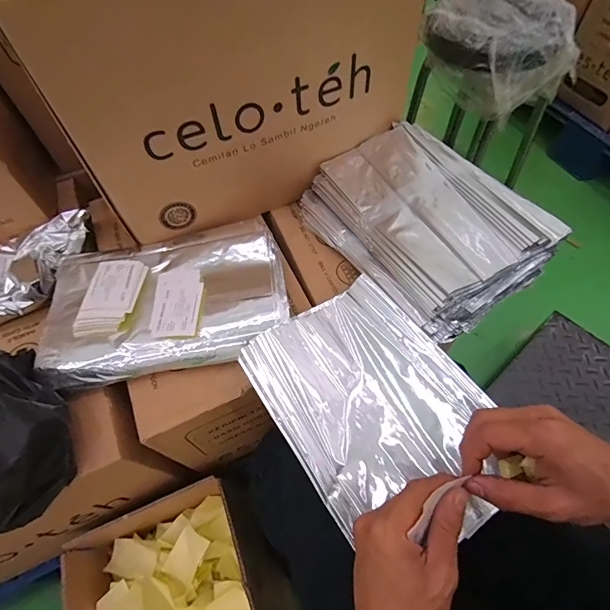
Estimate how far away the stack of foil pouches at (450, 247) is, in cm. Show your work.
Edge pixels: (352, 149), (513, 294)
True size ~ 31.1 cm
Apparent size = sqrt((513 - 352)**2 + (294 - 149)**2) = 217 px
Focal length ~ 380 px
Depth = focal length * true size / apparent size = 380 * 31.1 / 217 = 54.5 cm
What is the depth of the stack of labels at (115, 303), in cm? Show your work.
Edge pixels: (126, 259), (95, 335)
True size ~ 10.7 cm
Apparent size = sqrt((126 - 95)**2 + (335 - 259)**2) = 82 px
Depth = focal length * true size / apparent size = 380 * 10.7 / 82 = 49.6 cm
